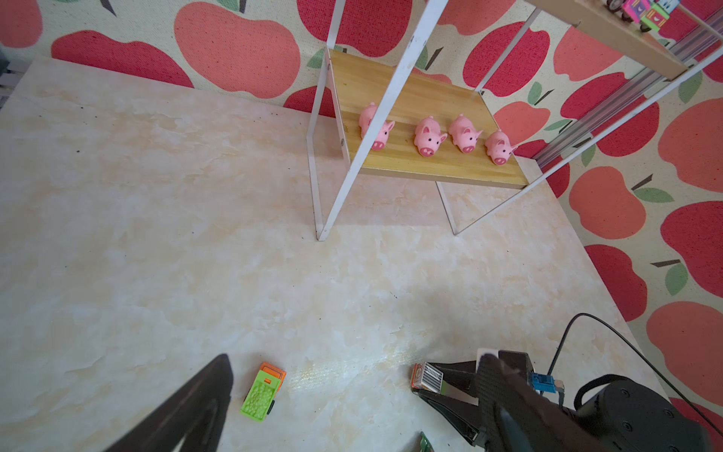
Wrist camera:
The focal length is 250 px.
Query: Does pixel 327,414 appear closer to the camera than pixel 153,76 in this picture? Format: JSON
Result: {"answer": true}
Query: Estimate the camera's range to pixel 501,381. (in inches) Format: JSON
Result: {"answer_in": 3.2}
Query: ok so pixel 348,66 and pixel 350,237, which one is further away from the camera in this shot
Format: JSON
Result: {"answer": "pixel 350,237"}
Query: Less than 7.2 inches from the camera: is that where pixel 308,394 is? Format: JSON
Result: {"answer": false}
Query: Work out how far pixel 406,23 is from the camera's viewpoint. (in inches) Format: JSON
Result: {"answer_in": 17.3}
Query: I'd like to know the distance between pixel 327,414 and pixel 308,394. (in inches) Format: JSON
Result: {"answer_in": 1.2}
Query: Kindly provide the distance between pixel 348,66 and pixel 350,237. (in inches) Format: JSON
Result: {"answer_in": 9.3}
